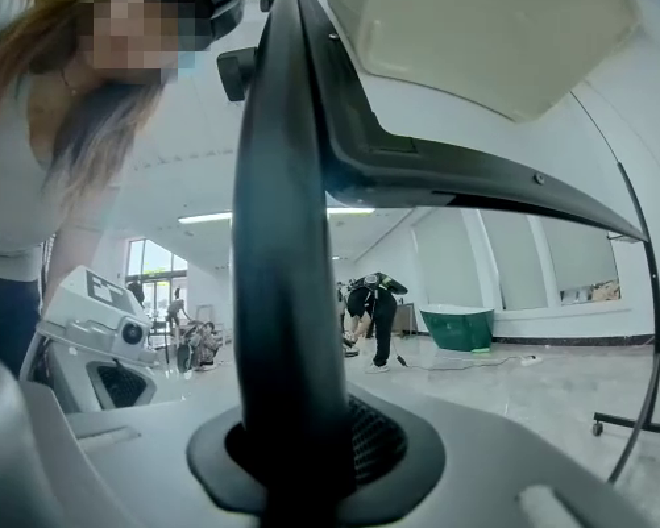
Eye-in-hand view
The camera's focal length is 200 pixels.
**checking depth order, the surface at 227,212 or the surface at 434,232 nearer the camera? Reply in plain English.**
Out of the surface at 227,212 and the surface at 434,232, closest to the camera is the surface at 227,212.

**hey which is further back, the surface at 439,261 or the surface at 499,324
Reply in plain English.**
Measured from the camera, the farther of the surface at 439,261 and the surface at 499,324 is the surface at 439,261.

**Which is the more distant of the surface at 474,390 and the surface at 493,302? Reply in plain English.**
As for the surface at 474,390 and the surface at 493,302, the farther away is the surface at 493,302.

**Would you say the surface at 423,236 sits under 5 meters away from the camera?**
Yes.

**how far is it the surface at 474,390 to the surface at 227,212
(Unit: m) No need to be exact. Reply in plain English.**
A string stretched from the surface at 474,390 to the surface at 227,212 would measure 3.6 meters.

